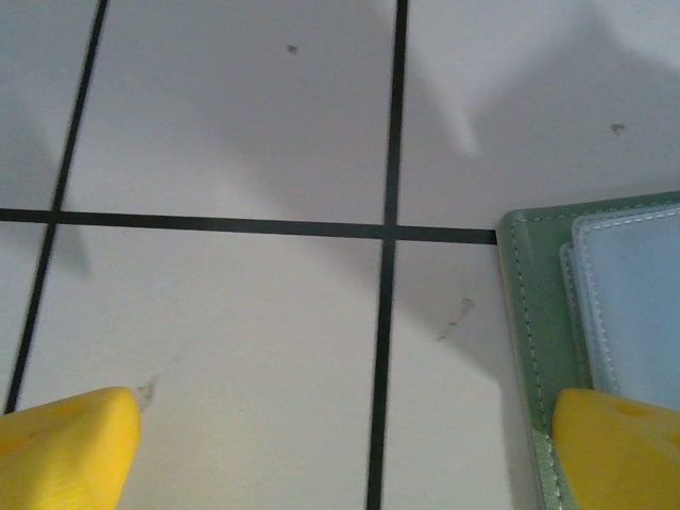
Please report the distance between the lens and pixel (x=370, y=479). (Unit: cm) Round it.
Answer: Roughly 10 centimetres.
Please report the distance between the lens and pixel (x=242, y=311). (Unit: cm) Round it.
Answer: Roughly 11 centimetres.
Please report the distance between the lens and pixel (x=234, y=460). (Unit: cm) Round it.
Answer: Roughly 10 centimetres.
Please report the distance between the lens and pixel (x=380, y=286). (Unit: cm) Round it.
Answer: Roughly 11 centimetres.
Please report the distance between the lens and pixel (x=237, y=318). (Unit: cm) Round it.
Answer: Roughly 11 centimetres.
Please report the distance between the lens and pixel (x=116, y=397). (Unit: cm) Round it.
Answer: Roughly 9 centimetres.
